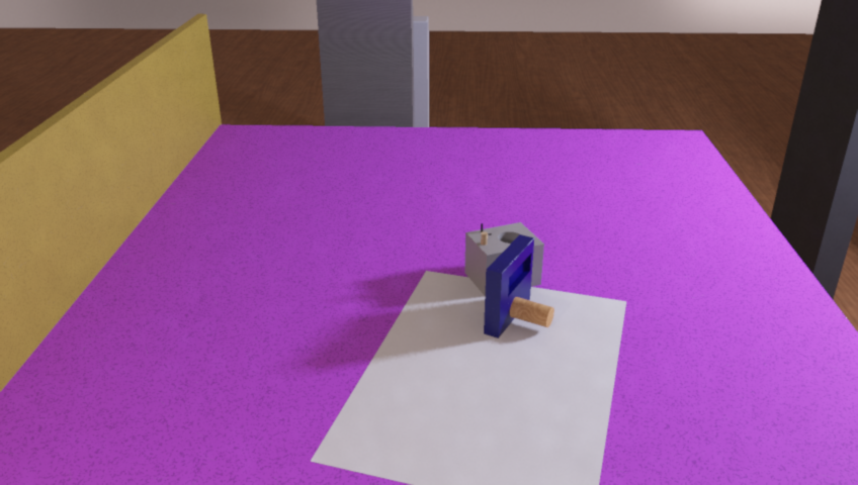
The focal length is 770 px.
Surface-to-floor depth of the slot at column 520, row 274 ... 0.9 centimeters
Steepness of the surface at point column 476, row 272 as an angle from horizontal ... 90 deg
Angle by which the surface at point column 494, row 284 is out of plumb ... 0 deg
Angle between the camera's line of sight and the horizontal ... 28 deg
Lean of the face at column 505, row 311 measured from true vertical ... 0 deg
